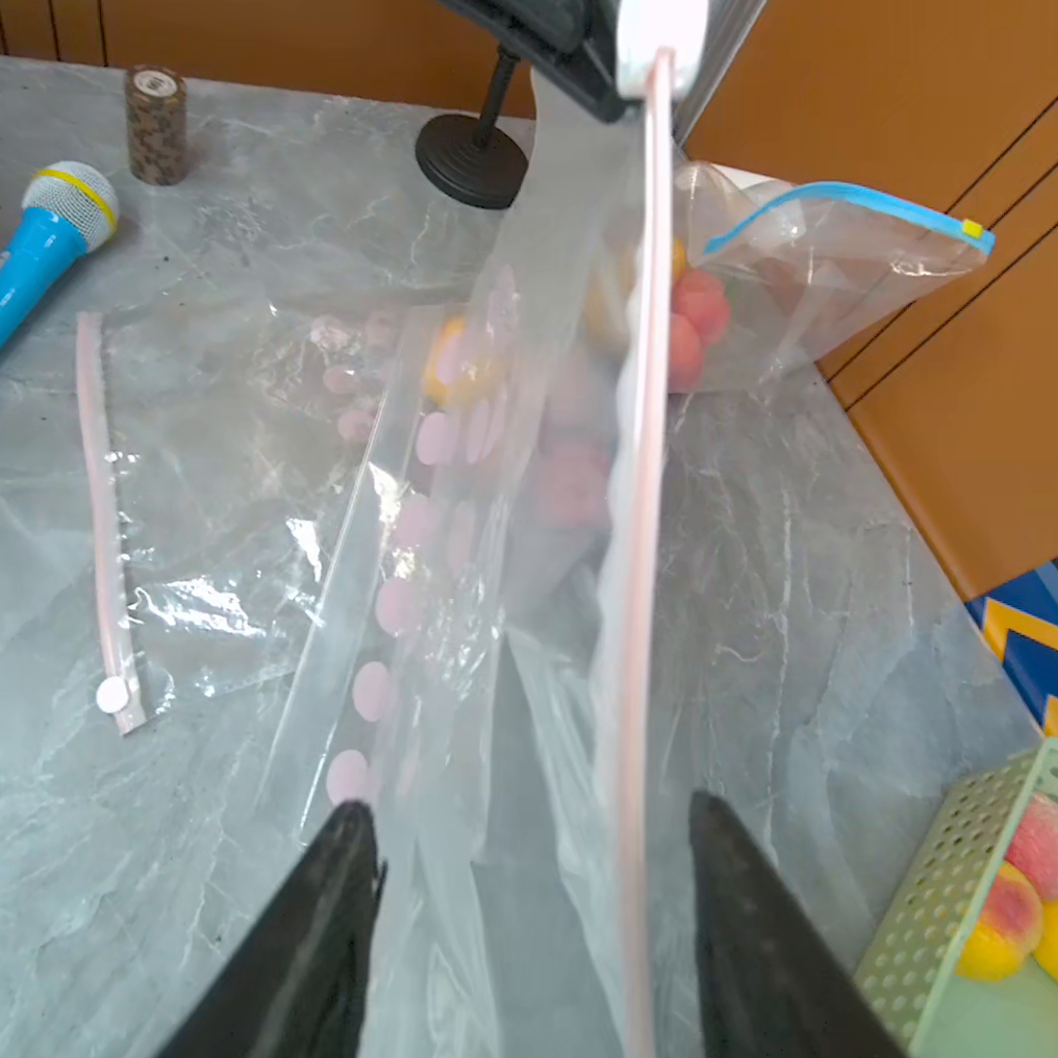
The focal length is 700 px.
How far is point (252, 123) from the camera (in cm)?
61.1
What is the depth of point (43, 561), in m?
0.373
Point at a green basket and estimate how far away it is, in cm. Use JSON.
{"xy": [966, 1028], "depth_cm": 41.6}
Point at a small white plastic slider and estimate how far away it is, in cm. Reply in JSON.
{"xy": [661, 3], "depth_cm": 9.1}
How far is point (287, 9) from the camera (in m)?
0.636
